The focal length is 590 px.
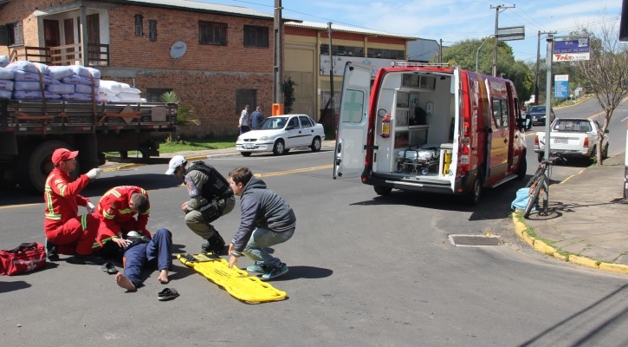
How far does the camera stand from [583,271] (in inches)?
279

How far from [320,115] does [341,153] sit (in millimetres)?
25894

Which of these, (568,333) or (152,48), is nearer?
(568,333)

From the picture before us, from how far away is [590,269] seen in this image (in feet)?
23.5

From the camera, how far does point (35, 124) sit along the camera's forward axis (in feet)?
37.8

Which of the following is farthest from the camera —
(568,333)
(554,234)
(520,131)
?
(520,131)

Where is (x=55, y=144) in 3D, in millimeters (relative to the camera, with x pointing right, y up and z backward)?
(-5333, 598, -12070)

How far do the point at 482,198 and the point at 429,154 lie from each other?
202cm

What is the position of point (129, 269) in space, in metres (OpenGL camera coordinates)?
(-1.93, -1.00, -6.14)

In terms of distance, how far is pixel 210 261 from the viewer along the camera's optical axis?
6.78 meters

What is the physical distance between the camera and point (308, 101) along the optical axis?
38.0 m

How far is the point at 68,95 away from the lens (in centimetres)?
1216

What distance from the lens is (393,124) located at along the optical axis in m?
11.6

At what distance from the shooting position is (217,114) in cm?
2898

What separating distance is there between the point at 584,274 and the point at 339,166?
17.4 feet

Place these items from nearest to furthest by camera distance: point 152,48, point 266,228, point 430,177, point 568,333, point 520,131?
point 568,333 → point 266,228 → point 430,177 → point 520,131 → point 152,48

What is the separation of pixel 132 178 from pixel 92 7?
12.6 meters

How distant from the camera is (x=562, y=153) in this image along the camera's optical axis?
19.4 meters

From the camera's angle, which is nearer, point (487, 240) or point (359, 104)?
point (487, 240)

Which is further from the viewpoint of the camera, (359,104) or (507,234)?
(359,104)

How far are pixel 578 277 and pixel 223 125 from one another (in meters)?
24.0

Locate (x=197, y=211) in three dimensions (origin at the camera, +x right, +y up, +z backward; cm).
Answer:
(-143, -46, -722)

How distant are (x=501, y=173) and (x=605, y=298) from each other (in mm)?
7013
